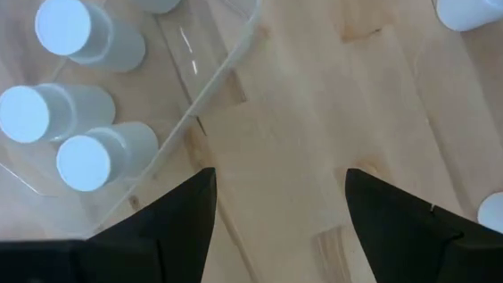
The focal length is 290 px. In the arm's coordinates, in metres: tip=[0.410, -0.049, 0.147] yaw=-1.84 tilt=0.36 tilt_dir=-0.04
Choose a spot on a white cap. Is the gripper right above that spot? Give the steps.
White cap: at (63, 21)
Going straight down, the gripper lands at: (282, 153)
Gap right in the picture ~ -0.134 m
Gap up in the picture ~ 0.088 m
Picture right, in the arm's axes = (cos(yaw), sin(yaw)) = (cos(-1.84), sin(-1.84)) = (-0.266, -0.964)
Picture up, in the arm's axes = (-sin(yaw), cos(yaw)) = (0.964, -0.266)
Move = gap right * picture right + gap up * picture up = -0.134 * (-0.266, -0.964) + 0.088 * (0.964, -0.266) = (0.120, 0.106) m
Target = tip + move = (0.410, -0.049) + (0.120, 0.106) = (0.530, 0.057) m
Distance to move = sqrt(0.120**2 + 0.106**2) = 0.160 m
Lined up (within 0.02 m)? 0.160 >= 0.02, so no
